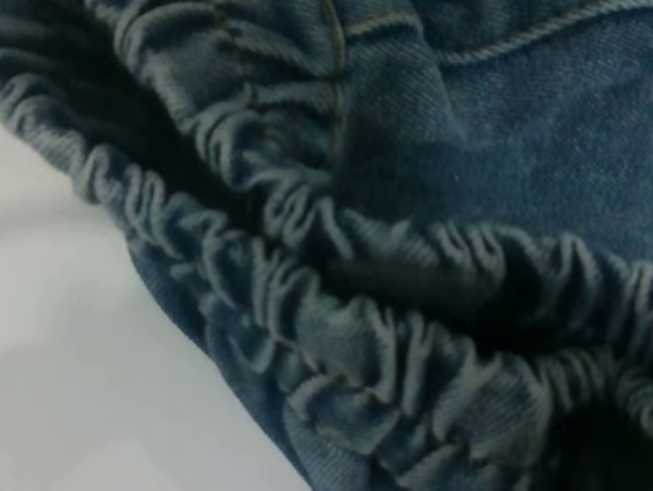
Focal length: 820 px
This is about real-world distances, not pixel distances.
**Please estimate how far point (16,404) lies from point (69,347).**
Best guess: 0.6 inches.

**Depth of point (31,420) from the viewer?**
Depth: 6.1 inches.

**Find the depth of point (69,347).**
About 6.1 inches from the camera.

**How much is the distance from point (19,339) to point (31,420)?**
Somewhere around 0.6 inches.

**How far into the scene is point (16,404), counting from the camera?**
Estimated at 6.0 inches.

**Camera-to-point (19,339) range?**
6.0 inches.

